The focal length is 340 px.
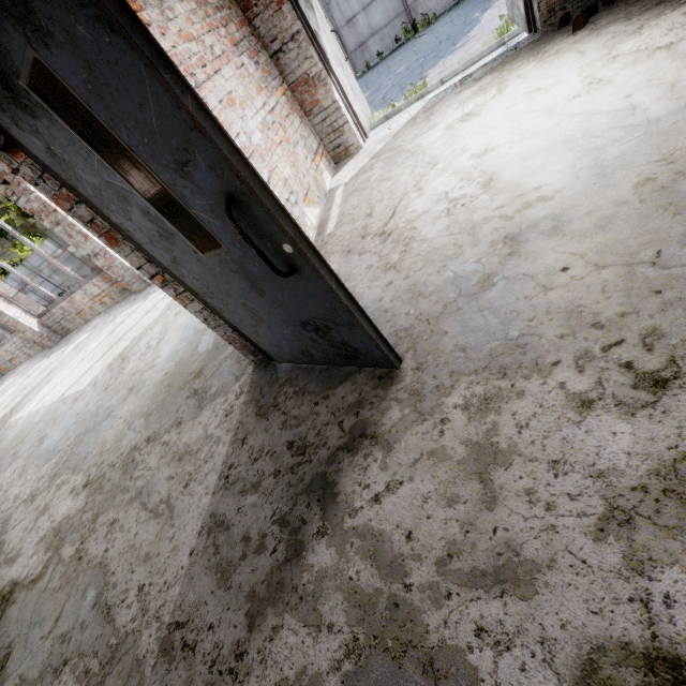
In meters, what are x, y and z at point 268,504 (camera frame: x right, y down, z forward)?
(-0.44, 0.94, 2.00)

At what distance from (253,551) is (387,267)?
2.17m

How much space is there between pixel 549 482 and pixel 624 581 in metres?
0.33

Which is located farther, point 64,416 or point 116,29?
point 64,416

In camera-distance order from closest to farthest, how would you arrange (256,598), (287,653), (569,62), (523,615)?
(523,615) → (287,653) → (256,598) → (569,62)

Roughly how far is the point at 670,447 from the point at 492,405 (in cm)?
61

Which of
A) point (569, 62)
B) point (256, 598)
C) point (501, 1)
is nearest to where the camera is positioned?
point (256, 598)

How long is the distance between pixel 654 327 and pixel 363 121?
5225 mm

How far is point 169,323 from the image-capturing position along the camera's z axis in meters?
5.12

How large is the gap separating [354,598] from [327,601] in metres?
0.14

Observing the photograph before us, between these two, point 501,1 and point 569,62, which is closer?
point 569,62

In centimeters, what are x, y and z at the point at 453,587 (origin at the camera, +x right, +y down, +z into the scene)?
(41, 91, 128)

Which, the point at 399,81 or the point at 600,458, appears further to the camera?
the point at 399,81

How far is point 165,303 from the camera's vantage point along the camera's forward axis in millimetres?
5906

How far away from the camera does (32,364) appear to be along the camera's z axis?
975cm

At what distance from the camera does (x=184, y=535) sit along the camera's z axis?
7.31 ft

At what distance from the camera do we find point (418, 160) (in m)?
3.77

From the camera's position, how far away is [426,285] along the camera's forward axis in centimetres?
242

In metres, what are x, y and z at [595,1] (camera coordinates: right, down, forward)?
(2.75, -3.72, 3.74)

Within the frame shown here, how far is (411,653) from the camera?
1.23 meters

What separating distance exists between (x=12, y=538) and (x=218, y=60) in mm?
5342

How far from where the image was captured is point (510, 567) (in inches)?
48.2

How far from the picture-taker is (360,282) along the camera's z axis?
2.91m
